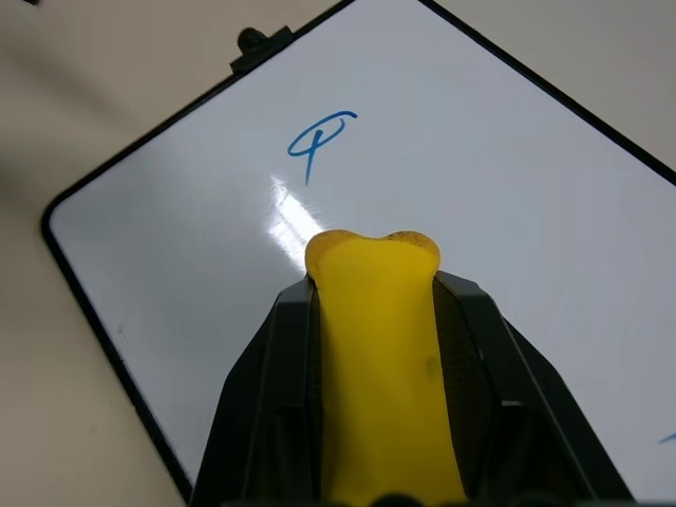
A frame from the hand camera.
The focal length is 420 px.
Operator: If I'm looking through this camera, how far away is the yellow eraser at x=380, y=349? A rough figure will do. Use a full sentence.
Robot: The depth of the yellow eraser at x=380, y=349 is 9 cm.
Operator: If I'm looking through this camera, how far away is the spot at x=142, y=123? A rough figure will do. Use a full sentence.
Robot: The depth of the spot at x=142, y=123 is 19 cm.
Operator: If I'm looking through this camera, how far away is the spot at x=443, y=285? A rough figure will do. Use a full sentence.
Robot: The depth of the spot at x=443, y=285 is 9 cm.
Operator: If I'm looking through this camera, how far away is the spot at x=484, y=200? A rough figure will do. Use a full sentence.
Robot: The depth of the spot at x=484, y=200 is 16 cm.
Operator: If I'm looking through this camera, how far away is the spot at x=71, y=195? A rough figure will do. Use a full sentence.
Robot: The depth of the spot at x=71, y=195 is 18 cm.
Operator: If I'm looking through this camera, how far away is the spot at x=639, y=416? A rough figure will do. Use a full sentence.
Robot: The depth of the spot at x=639, y=416 is 13 cm.
